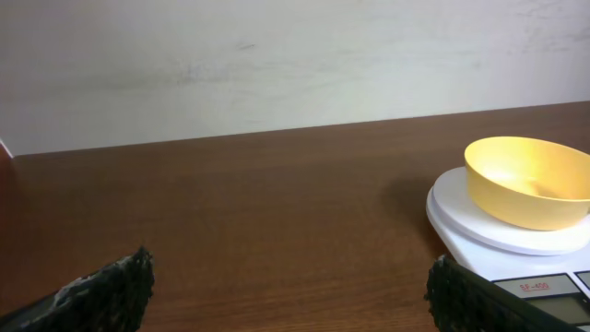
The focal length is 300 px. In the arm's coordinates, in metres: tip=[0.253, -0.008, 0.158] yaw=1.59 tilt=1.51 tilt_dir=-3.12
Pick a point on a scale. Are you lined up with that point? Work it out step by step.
Scale: pixel (479, 231)
Where the gripper would land if it went straight down: below the picture
Offset right in the picture: about 0.167 m
Offset up in the picture: about 0.153 m
Picture right, in the arm's axes = (cos(yaw), sin(yaw)) = (cos(1.59), sin(1.59)) = (-0.019, 1.000)
Picture up, in the arm's axes = (-sin(yaw), cos(yaw)) = (-1.000, -0.019)
Move = offset right * picture right + offset up * picture up = 0.167 * (-0.019, 1.000) + 0.153 * (-1.000, -0.019) = (-0.156, 0.164) m
New position = tip + move = (0.253, -0.008) + (-0.156, 0.164) = (0.097, 0.156) m
Distance to move = sqrt((-0.156)^2 + 0.164^2) = 0.226 m
Lined up (within 0.02 m)? 0.226 >= 0.02, so no
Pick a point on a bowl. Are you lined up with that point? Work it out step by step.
Bowl: pixel (527, 181)
Where the gripper would land if it went straight down: below the picture
Offset right in the picture: about 0.252 m
Offset up in the picture: about 0.217 m
Picture right, in the arm's axes = (cos(yaw), sin(yaw)) = (cos(1.59), sin(1.59)) = (-0.019, 1.000)
Picture up, in the arm's axes = (-sin(yaw), cos(yaw)) = (-1.000, -0.019)
Move = offset right * picture right + offset up * picture up = 0.252 * (-0.019, 1.000) + 0.217 * (-1.000, -0.019) = (-0.222, 0.248) m
New position = tip + move = (0.253, -0.008) + (-0.222, 0.248) = (0.031, 0.240) m
Distance to move = sqrt((-0.222)^2 + 0.248^2) = 0.333 m
Lined up (within 0.02 m)? 0.333 >= 0.02, so no
